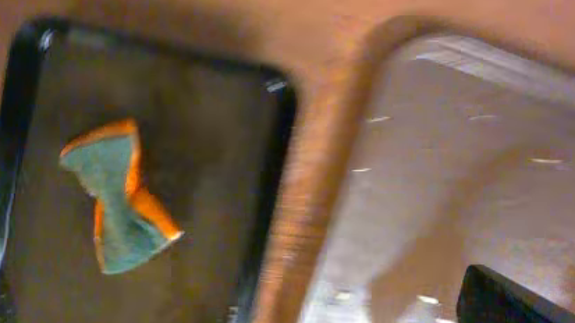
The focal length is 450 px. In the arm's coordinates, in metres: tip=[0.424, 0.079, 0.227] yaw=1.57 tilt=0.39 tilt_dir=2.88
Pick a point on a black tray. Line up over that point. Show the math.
Black tray: pixel (197, 132)
Where the gripper would land: (202, 153)
Gap right in the image ≈ -0.003 m
Gap up in the image ≈ 0.015 m
Image right, in the arm's axes = (cos(yaw), sin(yaw)) = (cos(1.57), sin(1.57)) = (0.001, 1.000)
Image up, in the arm's axes = (-sin(yaw), cos(yaw)) = (-1.000, 0.001)
Move = gap right * image right + gap up * image up = -0.003 * (0.001, 1.000) + 0.015 * (-1.000, 0.001) = (-0.015, -0.003) m
Goal = tip + move = (0.424, 0.079) + (-0.015, -0.003) = (0.409, 0.076) m
Distance to move = sqrt((-0.015)^2 + (-0.003)^2) = 0.015 m
Lined up before the move (within 0.02 m)? 0.015 < 0.02, so yes
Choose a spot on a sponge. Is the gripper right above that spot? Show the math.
Sponge: pixel (120, 216)
Where the gripper would land: (202, 153)
Gap right in the image ≈ -0.055 m
Gap up in the image ≈ -0.039 m
Image right, in the arm's axes = (cos(yaw), sin(yaw)) = (cos(1.57), sin(1.57)) = (0.001, 1.000)
Image up, in the arm's axes = (-sin(yaw), cos(yaw)) = (-1.000, 0.001)
Move = gap right * image right + gap up * image up = -0.055 * (0.001, 1.000) + (-0.039) * (-1.000, 0.001) = (0.039, -0.055) m
Goal = tip + move = (0.424, 0.079) + (0.039, -0.055) = (0.463, 0.024) m
Distance to move = sqrt(0.039^2 + (-0.055)^2) = 0.067 m
Lined up (within 0.02 m)? 0.067 >= 0.02, so no
